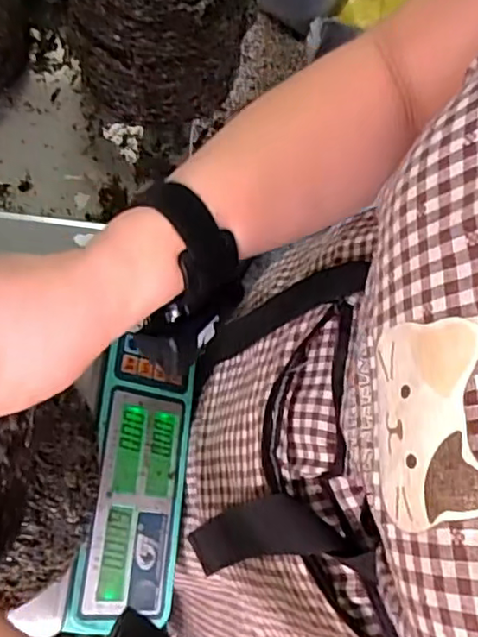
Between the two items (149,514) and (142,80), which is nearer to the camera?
(149,514)

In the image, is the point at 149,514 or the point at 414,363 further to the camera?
the point at 149,514

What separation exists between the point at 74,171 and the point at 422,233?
61.6cm

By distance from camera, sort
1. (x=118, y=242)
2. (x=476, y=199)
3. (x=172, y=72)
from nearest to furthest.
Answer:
1. (x=476, y=199)
2. (x=118, y=242)
3. (x=172, y=72)

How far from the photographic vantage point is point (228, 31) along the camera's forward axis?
0.673 m

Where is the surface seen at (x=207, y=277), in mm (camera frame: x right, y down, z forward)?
(-16, -21, 316)

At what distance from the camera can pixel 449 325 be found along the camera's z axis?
0.203 metres

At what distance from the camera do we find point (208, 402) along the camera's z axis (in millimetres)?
485

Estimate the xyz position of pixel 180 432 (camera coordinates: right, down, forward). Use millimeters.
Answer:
(-54, 102, 562)

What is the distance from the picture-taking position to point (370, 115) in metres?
0.339

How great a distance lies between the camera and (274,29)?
162.2 cm

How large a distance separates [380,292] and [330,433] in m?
0.126

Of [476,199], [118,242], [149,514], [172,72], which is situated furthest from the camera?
[172,72]

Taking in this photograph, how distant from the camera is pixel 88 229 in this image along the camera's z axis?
0.533 meters

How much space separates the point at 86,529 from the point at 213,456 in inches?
4.32

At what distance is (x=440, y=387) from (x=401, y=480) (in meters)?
0.036

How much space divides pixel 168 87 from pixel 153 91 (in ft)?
0.065

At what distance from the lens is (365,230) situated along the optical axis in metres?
0.402

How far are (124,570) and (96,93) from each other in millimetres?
568

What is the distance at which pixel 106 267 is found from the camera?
0.950 feet

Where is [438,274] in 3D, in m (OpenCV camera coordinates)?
(0.065, -0.015, 0.209)

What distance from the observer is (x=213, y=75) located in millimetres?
726

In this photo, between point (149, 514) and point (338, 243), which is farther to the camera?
point (149, 514)
